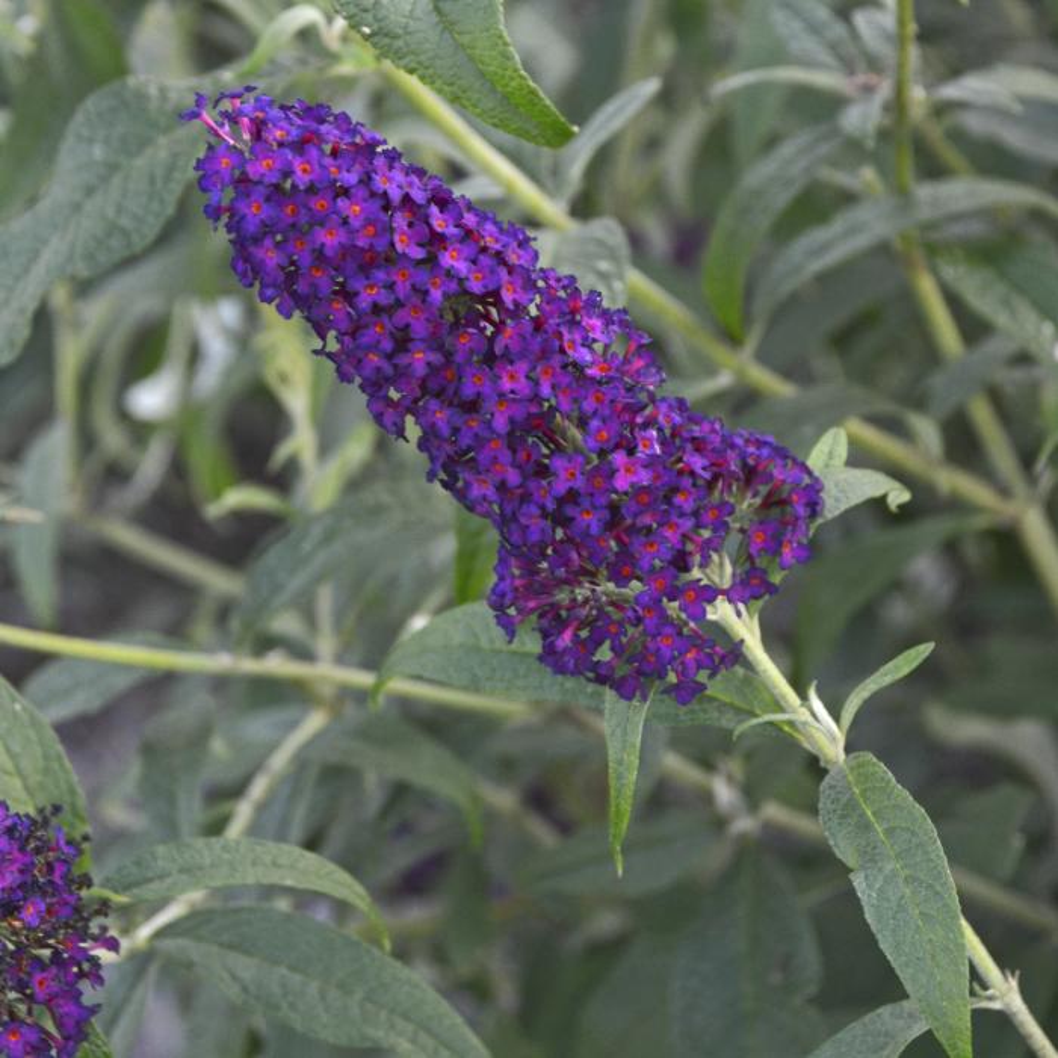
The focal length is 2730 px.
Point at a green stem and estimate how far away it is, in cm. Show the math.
Position in the image: (683, 316)
Opposite edges: (380, 67), (1014, 516)
Apparent span = √((1014 − 380)² + (516 − 67)²) = 777 px
Real span ≈ 20.1 cm
Distance from the camera = focal length × real span ÷ apparent span = 2730 × 20.1 ÷ 777 = 70.6 cm
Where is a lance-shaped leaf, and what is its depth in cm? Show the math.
Position in the image: (318, 983)
Opposite edges: (173, 925), (487, 1052)
Apparent span = √((487 − 173)² + (1052 − 925)²) = 339 px
Real span ≈ 7.1 cm
Distance from the camera = focal length × real span ÷ apparent span = 2730 × 7.1 ÷ 339 = 57.2 cm
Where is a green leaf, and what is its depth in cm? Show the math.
Position in the image: (529, 679)
Opposite edges: (396, 646), (774, 709)
Apparent span = √((774 − 396)² + (709 − 646)²) = 383 px
Real span ≈ 8.0 cm
Distance from the camera = focal length × real span ÷ apparent span = 2730 × 8.0 ÷ 383 = 57.0 cm
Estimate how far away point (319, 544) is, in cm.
69.9
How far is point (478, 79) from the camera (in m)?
0.528
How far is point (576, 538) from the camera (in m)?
0.515
